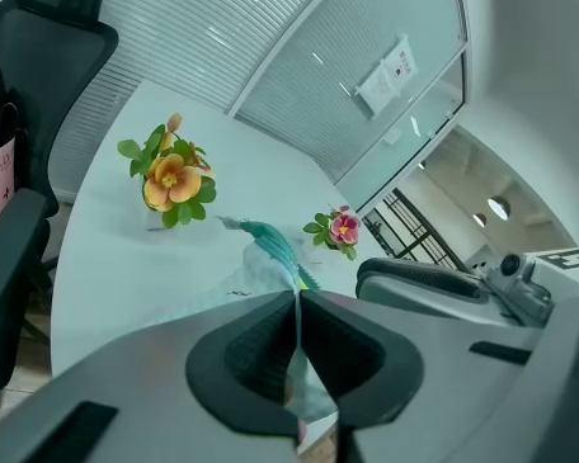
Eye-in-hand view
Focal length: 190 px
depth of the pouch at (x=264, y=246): 14 centimeters.
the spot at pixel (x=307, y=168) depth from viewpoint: 94 centimeters.
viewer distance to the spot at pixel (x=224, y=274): 28 centimeters.
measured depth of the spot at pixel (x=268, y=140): 83 centimeters.
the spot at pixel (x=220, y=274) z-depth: 28 centimeters.
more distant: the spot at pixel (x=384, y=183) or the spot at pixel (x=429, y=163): The spot at pixel (x=429, y=163).
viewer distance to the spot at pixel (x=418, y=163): 195 centimeters.
